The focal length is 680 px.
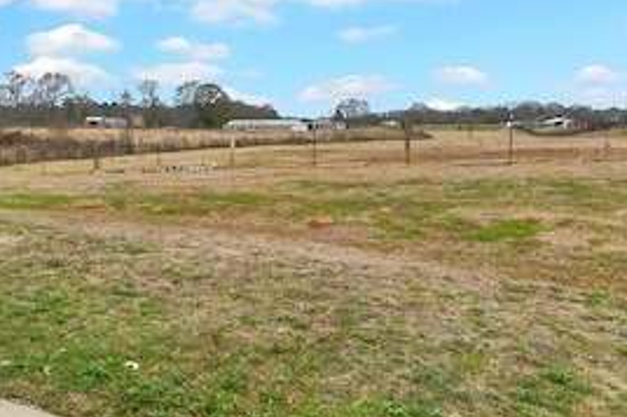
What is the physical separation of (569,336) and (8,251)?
16.7 ft

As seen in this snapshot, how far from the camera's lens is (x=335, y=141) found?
157ft

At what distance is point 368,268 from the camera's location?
6632mm

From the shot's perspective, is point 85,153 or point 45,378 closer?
point 45,378

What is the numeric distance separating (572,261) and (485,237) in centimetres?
126

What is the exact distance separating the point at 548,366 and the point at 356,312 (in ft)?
4.27

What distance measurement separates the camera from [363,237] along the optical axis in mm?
8681

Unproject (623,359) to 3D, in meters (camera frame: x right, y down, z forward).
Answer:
(1.72, 0.84, 4.47)

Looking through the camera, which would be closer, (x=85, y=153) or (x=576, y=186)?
(x=576, y=186)

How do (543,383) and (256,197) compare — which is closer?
(543,383)

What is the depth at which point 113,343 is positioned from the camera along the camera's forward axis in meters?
4.17

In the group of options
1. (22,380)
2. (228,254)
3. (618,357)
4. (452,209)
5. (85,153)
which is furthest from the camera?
(85,153)

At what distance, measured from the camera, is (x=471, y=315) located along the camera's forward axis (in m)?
5.21

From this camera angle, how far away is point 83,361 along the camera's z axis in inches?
151

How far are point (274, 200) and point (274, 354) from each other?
826 cm

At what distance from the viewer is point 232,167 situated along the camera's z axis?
76.2 ft

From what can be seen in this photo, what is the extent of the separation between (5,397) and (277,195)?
9.81 meters

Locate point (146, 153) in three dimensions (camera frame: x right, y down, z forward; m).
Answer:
(-8.68, -2.81, 34.20)

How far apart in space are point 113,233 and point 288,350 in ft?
15.0

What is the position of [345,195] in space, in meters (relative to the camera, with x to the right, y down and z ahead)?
(0.48, -0.26, 12.76)

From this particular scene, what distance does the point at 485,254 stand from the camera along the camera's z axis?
777cm

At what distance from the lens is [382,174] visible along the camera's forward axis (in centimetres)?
1702

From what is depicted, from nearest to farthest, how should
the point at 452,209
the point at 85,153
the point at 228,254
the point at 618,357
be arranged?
the point at 618,357 → the point at 228,254 → the point at 452,209 → the point at 85,153
